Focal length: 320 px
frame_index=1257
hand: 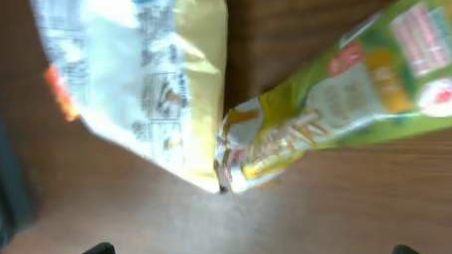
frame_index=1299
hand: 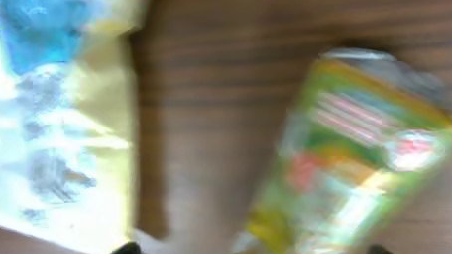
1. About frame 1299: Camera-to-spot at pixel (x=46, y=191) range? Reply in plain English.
I'd say 0.185 m.
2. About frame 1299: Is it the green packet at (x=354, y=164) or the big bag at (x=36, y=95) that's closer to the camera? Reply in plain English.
The green packet is closest.
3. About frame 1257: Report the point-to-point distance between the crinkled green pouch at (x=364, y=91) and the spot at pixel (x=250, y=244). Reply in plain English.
Looks like 0.169 m.
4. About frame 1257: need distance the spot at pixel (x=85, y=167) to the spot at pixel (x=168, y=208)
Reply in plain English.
Best guess: 0.140 m.
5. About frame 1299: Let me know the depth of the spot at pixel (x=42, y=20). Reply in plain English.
About 0.138 m from the camera.
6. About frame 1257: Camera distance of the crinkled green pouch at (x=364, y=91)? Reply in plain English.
Approximately 0.127 m.
